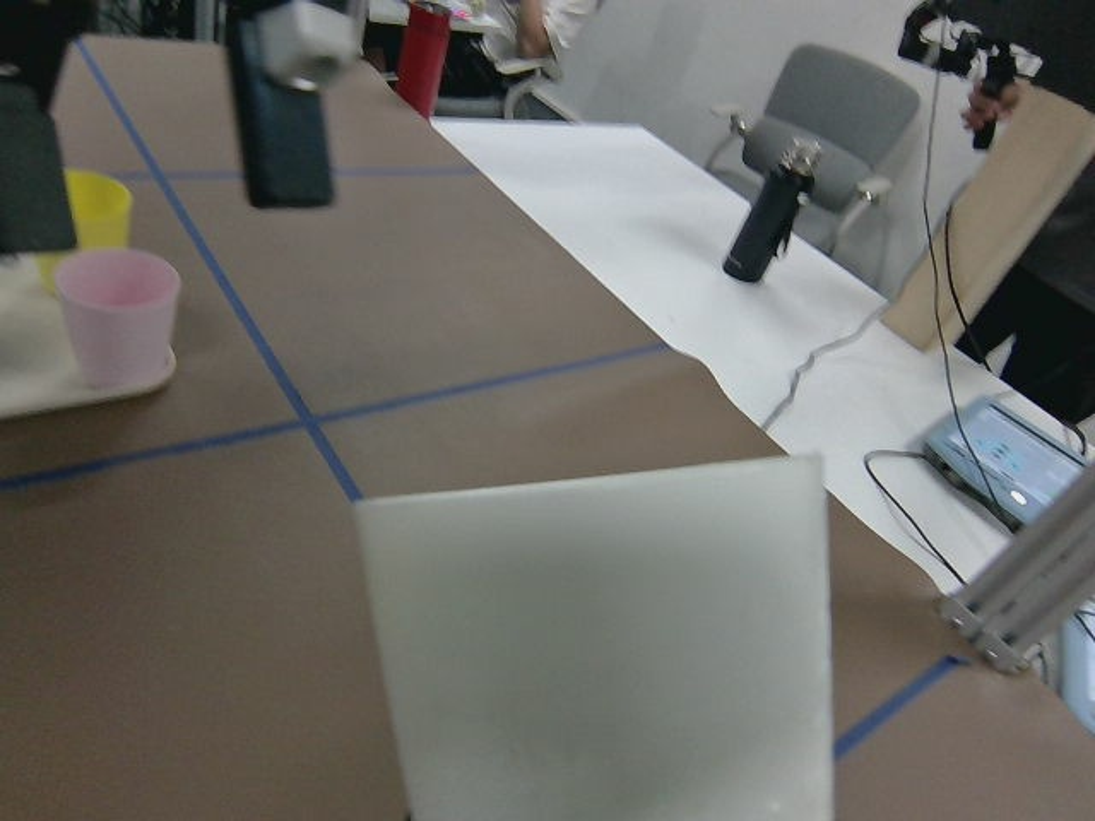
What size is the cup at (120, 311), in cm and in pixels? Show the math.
Physical size: about 9.6 cm
Endpoints: (114, 249), (127, 384)
Size in the image = sqrt((127 - 114)^2 + (384 - 249)^2) = 136 px
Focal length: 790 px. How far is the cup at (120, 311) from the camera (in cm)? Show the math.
Depth = focal length * physical size / size in the image = 790 * 9.6 / 136 = 55.8 cm
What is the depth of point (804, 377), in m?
1.09
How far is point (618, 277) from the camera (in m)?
1.17
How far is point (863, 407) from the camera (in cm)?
107.1
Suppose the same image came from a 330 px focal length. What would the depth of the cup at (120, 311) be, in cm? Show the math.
Depth = focal length * physical size / size in the image = 330 * 9.6 / 136 = 23.3 cm
